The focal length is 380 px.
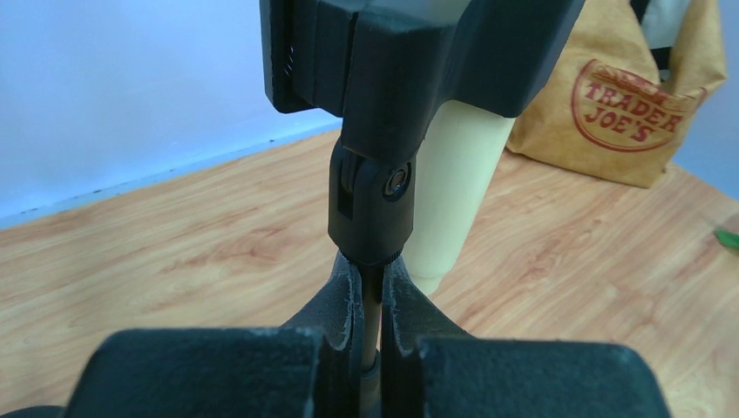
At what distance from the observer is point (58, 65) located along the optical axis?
0.353 meters

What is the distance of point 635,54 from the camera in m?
0.506

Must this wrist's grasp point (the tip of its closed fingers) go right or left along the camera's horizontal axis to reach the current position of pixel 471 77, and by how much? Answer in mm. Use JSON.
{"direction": "right", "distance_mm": 26}

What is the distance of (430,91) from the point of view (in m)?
0.069

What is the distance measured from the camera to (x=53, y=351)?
0.315m

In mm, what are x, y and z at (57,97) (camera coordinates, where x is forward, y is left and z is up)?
(369, 316, 113)

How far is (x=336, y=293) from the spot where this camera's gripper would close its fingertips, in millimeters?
53

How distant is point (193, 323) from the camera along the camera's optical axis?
0.347 metres

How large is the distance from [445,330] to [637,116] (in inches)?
22.18

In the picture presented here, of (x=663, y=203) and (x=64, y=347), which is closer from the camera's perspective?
(x=64, y=347)

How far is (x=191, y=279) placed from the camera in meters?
0.376

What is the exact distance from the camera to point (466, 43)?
0.292 feet

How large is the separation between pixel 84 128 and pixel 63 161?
0.156 ft

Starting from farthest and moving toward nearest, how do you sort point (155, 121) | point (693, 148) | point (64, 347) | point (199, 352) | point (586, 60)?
1. point (693, 148)
2. point (586, 60)
3. point (155, 121)
4. point (64, 347)
5. point (199, 352)

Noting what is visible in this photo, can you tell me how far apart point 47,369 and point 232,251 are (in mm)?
175

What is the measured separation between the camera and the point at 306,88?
74mm

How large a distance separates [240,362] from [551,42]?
9.4cm

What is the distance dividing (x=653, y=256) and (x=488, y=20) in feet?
1.742

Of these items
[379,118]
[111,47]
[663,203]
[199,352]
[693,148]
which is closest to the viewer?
[199,352]

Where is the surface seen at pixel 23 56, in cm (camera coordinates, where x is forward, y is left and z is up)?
(33.4, 31.6, 14.0)

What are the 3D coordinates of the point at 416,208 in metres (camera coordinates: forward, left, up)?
(0.137, -0.014, 0.001)

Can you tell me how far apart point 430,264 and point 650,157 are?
53.5cm

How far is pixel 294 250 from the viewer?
0.418 metres

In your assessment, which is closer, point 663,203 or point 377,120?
point 377,120

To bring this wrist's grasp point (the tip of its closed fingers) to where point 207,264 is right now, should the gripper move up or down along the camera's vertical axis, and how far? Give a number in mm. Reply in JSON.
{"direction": "down", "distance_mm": 37}

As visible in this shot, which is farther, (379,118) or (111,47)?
(111,47)

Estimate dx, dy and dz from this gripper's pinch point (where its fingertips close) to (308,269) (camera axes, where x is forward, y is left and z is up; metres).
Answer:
(0.253, 0.070, -0.044)
